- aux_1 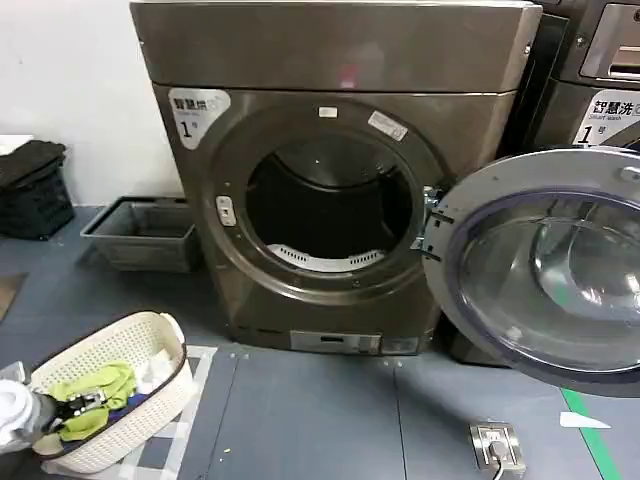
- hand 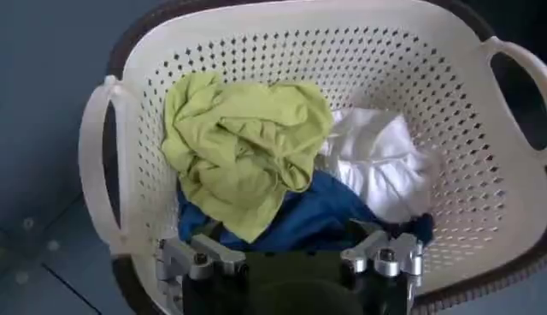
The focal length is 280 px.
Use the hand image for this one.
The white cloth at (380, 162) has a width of 9.8 cm.
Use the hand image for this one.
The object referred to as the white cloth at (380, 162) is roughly 15.7 cm long.
